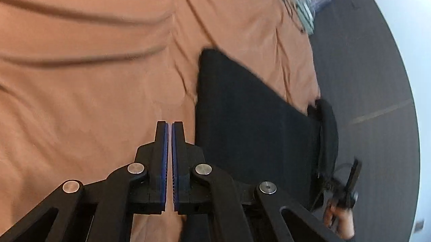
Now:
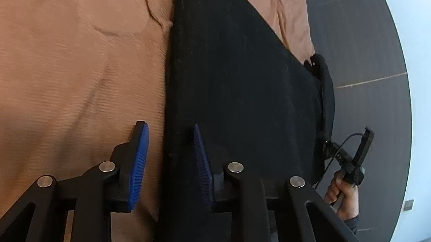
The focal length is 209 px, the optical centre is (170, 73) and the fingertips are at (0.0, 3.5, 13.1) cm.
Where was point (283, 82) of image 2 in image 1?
[280, 128]
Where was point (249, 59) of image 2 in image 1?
[252, 114]
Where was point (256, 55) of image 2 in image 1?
[258, 111]
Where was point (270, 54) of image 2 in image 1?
[269, 109]
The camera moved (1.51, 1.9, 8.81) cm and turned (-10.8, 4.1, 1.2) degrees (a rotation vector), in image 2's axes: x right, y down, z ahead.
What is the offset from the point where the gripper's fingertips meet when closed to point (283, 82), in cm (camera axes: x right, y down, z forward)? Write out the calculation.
In image 1: (280, 128)
Lens distortion: too large to triangulate
Depth by eye ≈ 25.1 cm
Right of the camera ≈ 15.2 cm
Down from the camera ≈ 1.2 cm
Offset = (right, down, depth) - fingertips = (15.2, 1.2, 25.1) - (0.0, 3.5, 13.1) = (15.2, -2.3, 12.0) cm
Between the fingers? no
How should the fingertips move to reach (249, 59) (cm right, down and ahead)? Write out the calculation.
In image 1: (252, 114)
Lens distortion: too large to triangulate
Depth by eye ≈ 20.4 cm
Right of the camera ≈ 8.1 cm
Down from the camera ≈ -1.5 cm
Offset = (right, down, depth) - fingertips = (8.1, -1.5, 20.4) - (0.0, 3.5, 13.1) = (8.1, -5.0, 7.3) cm
Between the fingers? no
